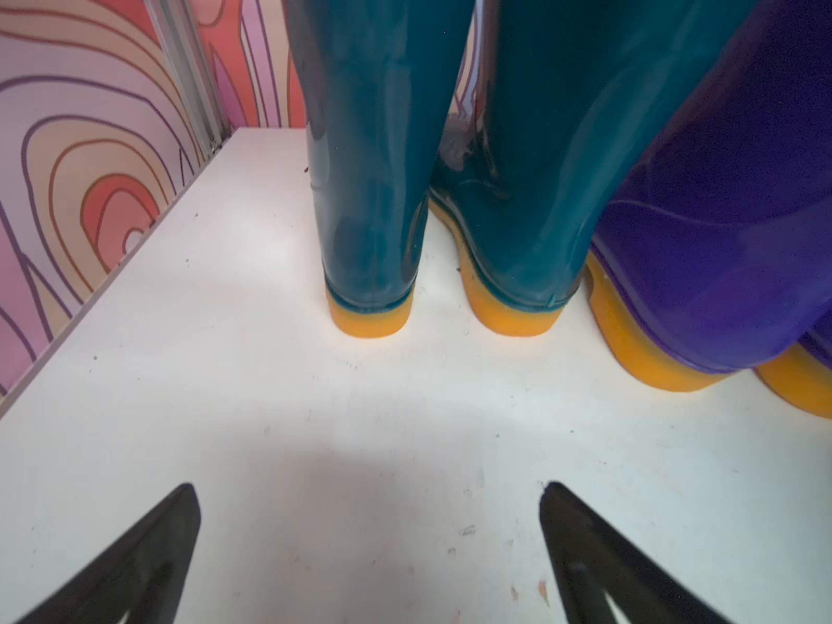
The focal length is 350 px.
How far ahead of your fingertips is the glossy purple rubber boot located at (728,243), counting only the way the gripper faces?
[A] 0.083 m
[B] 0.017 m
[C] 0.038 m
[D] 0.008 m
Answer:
A
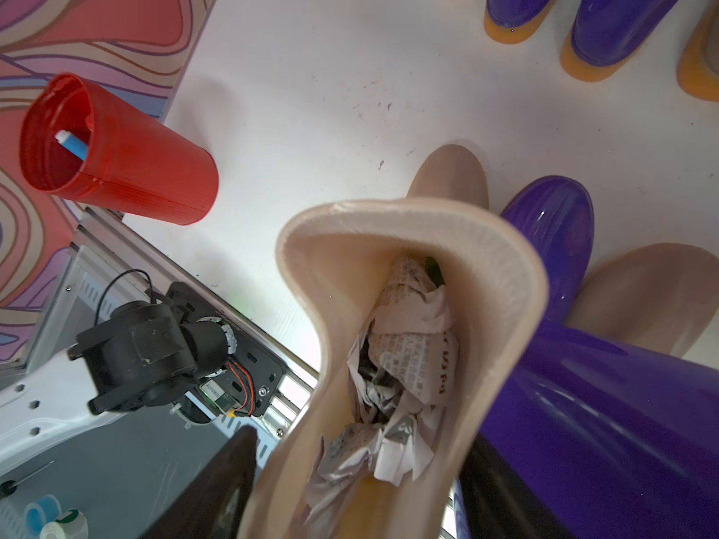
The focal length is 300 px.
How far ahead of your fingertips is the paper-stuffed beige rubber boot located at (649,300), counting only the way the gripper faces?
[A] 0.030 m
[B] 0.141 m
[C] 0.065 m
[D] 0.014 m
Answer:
B
